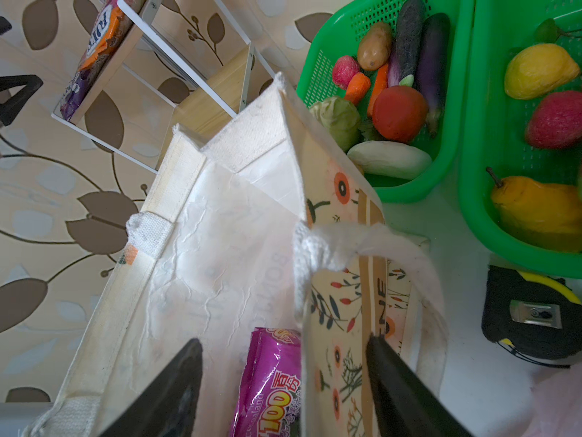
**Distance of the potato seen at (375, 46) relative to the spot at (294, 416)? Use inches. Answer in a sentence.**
They're about 19.9 inches apart.

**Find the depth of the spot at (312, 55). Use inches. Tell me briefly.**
Estimated at 18.5 inches.

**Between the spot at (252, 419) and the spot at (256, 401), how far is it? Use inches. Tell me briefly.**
Best guess: 0.6 inches.

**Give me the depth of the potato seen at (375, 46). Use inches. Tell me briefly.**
Depth: 16.3 inches.

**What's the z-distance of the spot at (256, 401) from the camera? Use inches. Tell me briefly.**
Roughly 8.9 inches.

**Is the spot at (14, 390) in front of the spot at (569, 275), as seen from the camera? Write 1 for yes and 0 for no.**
0

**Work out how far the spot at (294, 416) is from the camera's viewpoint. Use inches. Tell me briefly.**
About 9.4 inches from the camera.

